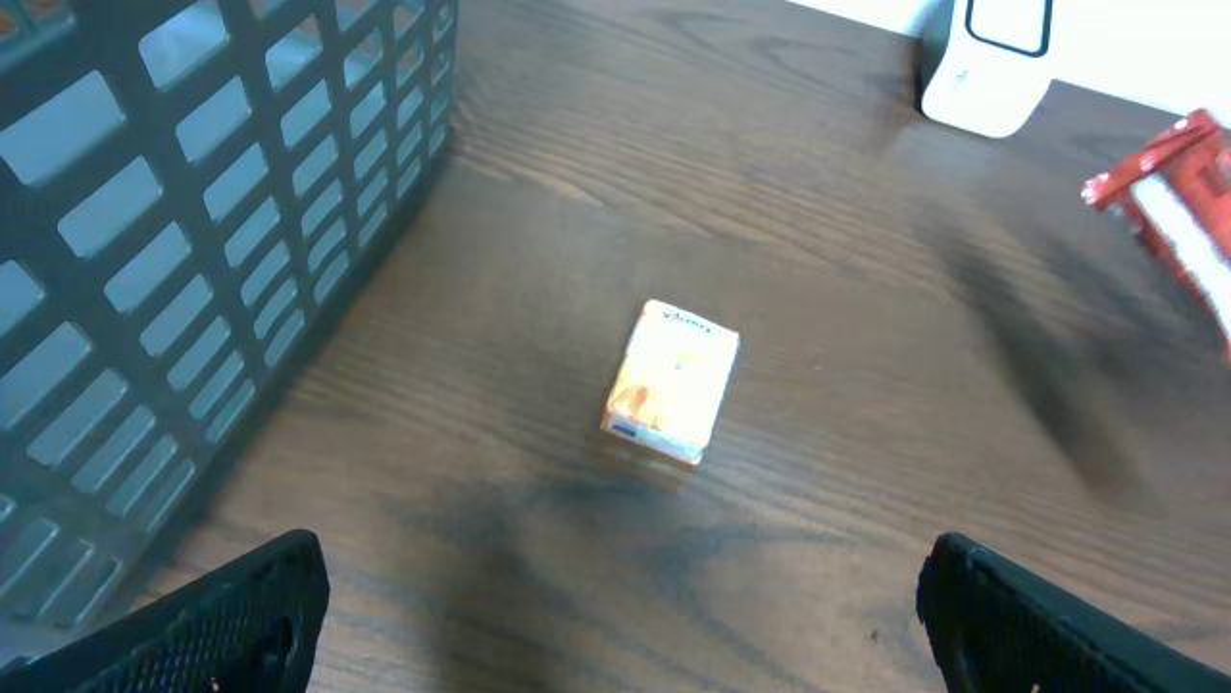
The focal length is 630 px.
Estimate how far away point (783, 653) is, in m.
0.276
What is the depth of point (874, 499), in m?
0.324
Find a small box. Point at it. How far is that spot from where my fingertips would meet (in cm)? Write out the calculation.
Where the fingertips would meet: at (614, 569), depth ≈ 9.5 cm
Small box: at (668, 391), depth ≈ 30.6 cm
Forward = object depth - fingertip depth = 30.6 - 9.5 = 21.1 cm
Right of the fingertips ≈ 2.4 cm
Down from the fingertips ≈ -1.3 cm
Distance = √(forward² + right² + down²) = √(21.1² + 2.4² + (-1.3)²) = 21.3 cm
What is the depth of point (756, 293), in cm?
38.2
